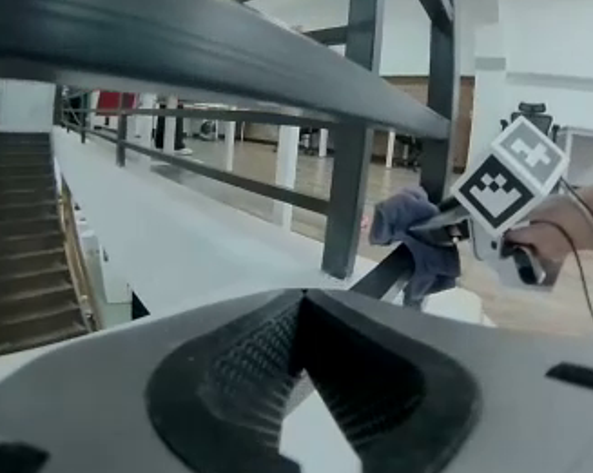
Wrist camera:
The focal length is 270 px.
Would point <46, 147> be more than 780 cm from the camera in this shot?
no
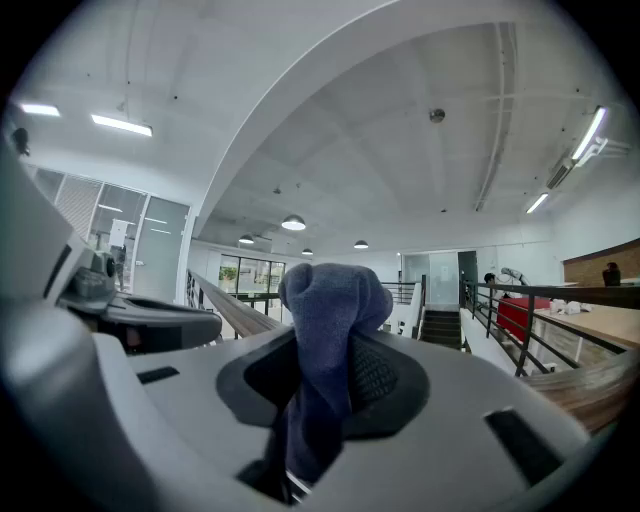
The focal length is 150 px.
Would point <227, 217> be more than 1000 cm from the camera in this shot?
no
